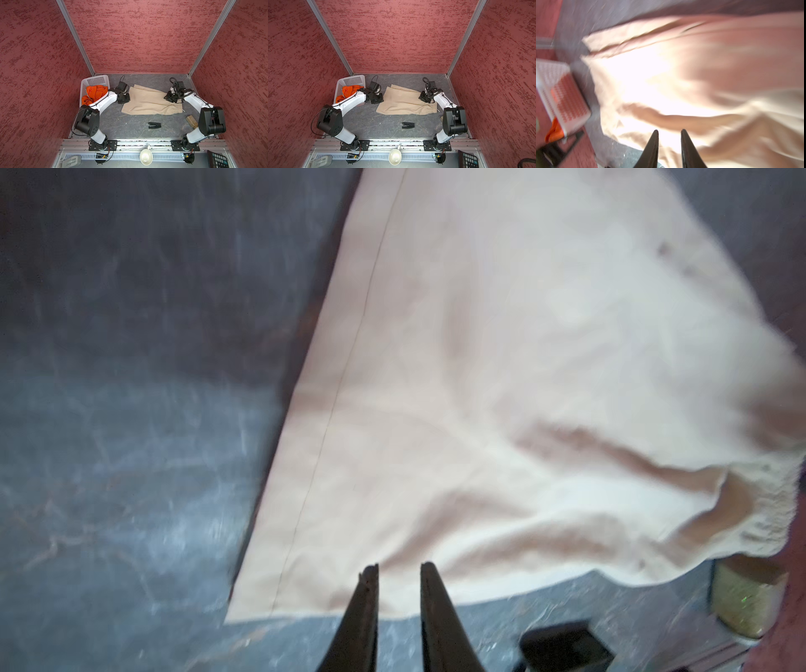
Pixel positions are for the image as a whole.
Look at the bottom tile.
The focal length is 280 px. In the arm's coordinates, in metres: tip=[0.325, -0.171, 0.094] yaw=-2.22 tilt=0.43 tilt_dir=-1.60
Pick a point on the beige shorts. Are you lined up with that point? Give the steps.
Beige shorts: at (479, 387)
Going straight down, the gripper lands at: (349, 479)
Gap right in the image ≈ 0.085 m
Gap up in the image ≈ 0.048 m
Image right, in the arm's axes = (cos(yaw), sin(yaw)) = (cos(-2.22), sin(-2.22)) = (-0.605, -0.797)
Image up, in the arm's axes = (-sin(yaw), cos(yaw)) = (0.797, -0.605)
Move = gap right × image right + gap up × image up = 0.085 × (-0.605, -0.797) + 0.048 × (0.797, -0.605) = (-0.013, -0.097) m
Goal = tip + move = (0.325, -0.171) + (-0.013, -0.097) = (0.312, -0.268) m
Distance to move = √((-0.013)² + (-0.097)²) = 0.098 m
Lined up (within 0.02 m)? 0.098 ≥ 0.02, so no
